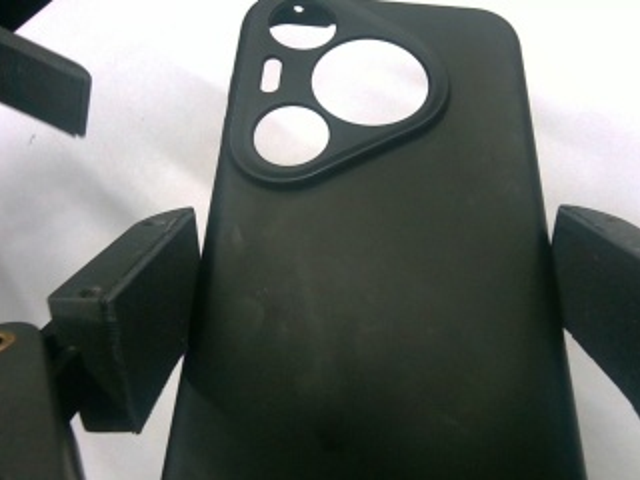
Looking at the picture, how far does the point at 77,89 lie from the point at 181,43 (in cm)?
17.0

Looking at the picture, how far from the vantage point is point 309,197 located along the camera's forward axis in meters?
0.092

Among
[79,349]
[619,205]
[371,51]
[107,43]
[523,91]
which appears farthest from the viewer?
[107,43]

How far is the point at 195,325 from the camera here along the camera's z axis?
0.285ft

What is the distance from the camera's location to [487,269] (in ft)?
0.277

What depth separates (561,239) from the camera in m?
0.086

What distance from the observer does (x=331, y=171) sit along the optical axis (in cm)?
9.4

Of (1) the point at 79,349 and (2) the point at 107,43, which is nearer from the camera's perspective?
(1) the point at 79,349

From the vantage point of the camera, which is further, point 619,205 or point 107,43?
point 107,43

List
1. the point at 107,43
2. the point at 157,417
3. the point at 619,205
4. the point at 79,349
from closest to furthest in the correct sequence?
the point at 79,349 → the point at 619,205 → the point at 157,417 → the point at 107,43

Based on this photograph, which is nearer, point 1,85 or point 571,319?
point 571,319

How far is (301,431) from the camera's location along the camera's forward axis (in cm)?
7.8

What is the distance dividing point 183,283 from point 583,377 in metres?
0.122

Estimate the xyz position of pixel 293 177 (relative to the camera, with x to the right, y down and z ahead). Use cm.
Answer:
(-0.6, -1.3, 9.4)

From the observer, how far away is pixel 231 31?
286 mm

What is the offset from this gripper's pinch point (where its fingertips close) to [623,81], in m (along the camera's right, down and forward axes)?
(0.111, -0.072, 0.060)

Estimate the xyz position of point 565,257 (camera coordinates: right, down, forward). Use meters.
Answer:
(0.050, 0.003, 0.085)

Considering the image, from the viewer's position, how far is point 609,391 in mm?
126

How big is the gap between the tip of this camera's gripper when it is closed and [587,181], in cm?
10.2

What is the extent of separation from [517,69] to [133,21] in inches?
12.89

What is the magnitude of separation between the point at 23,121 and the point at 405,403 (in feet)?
1.141

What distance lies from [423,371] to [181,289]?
48 millimetres

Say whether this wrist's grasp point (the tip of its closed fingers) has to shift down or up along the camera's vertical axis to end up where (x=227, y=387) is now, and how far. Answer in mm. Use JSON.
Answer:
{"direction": "down", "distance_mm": 21}

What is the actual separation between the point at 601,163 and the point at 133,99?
0.267m

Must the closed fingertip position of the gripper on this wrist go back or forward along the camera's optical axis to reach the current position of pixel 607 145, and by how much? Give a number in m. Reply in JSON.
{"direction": "forward", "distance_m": 0.050}

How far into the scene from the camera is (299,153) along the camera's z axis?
21.4 centimetres

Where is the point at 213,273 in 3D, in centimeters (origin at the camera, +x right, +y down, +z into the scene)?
(-2.1, 0.7, 8.9)
